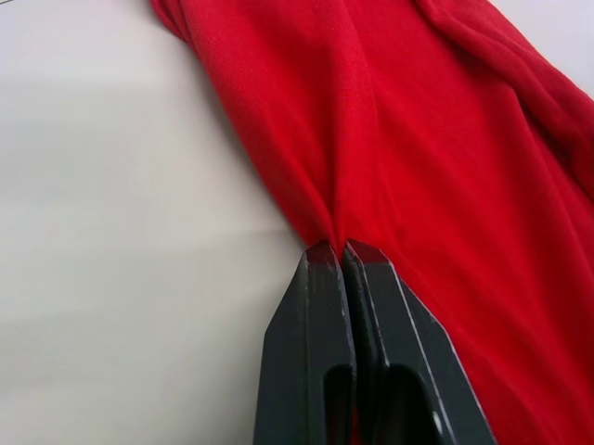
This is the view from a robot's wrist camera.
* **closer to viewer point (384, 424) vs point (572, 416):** Point (384, 424).
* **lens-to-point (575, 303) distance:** 11.2 centimeters.
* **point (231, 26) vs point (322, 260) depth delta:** 4.1 centimeters.
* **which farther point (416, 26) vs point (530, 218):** Point (416, 26).
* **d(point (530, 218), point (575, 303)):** 3.2 centimeters.
